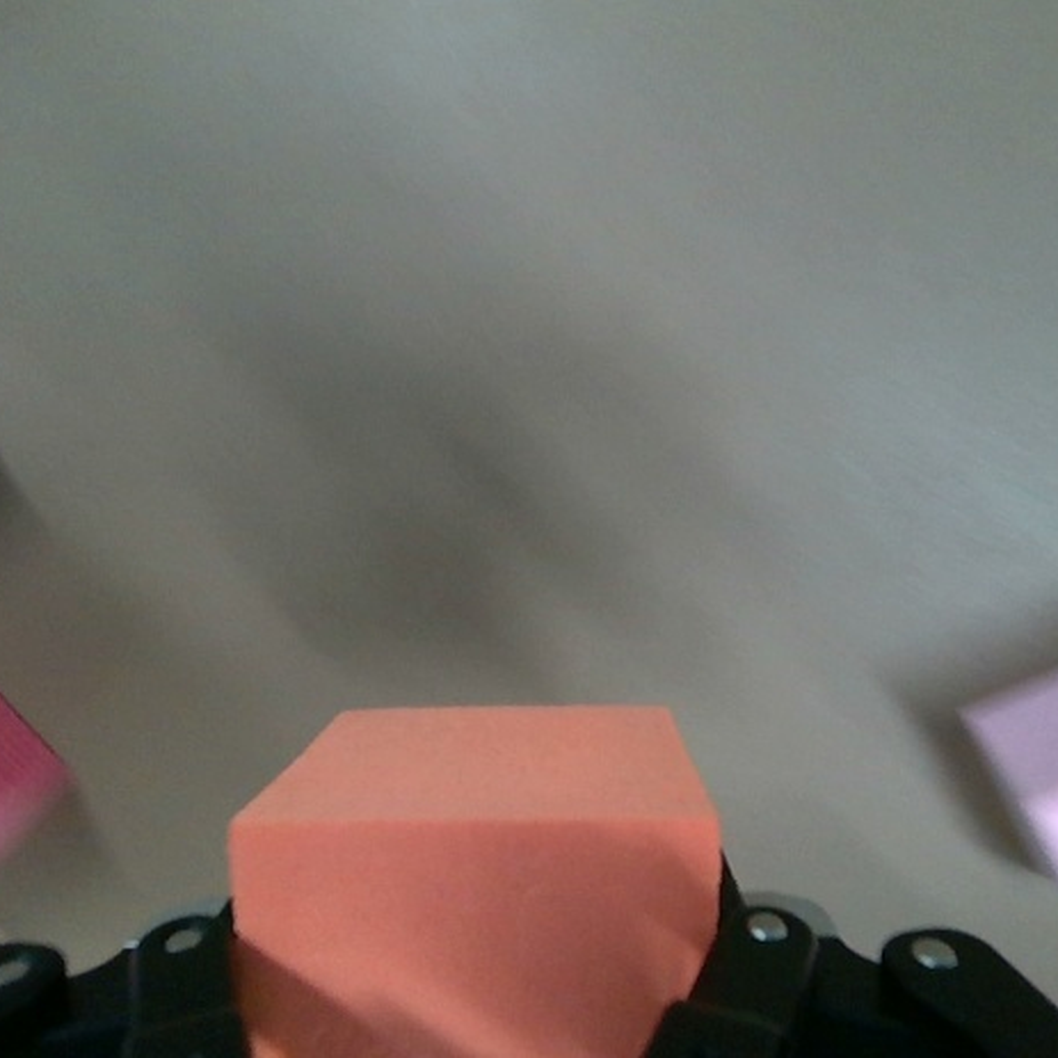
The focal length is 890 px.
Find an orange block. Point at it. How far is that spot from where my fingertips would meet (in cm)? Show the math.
Where the fingertips would meet: at (500, 835), depth ≈ 16.4 cm
Orange block: at (469, 880), depth ≈ 10.4 cm
Ahead = object depth - fingertip depth = 10.4 - 16.4 = -6.0 cm
Right of the fingertips ≈ 0.0 cm
Down from the fingertips ≈ -1.6 cm
Straight-line distance = √(ahead² + right² + down²) = √((-6.0)² + 0.0² + (-1.6)²) = 6.2 cm
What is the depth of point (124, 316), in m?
0.303
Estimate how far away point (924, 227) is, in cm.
25.6
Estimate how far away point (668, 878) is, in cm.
10.6
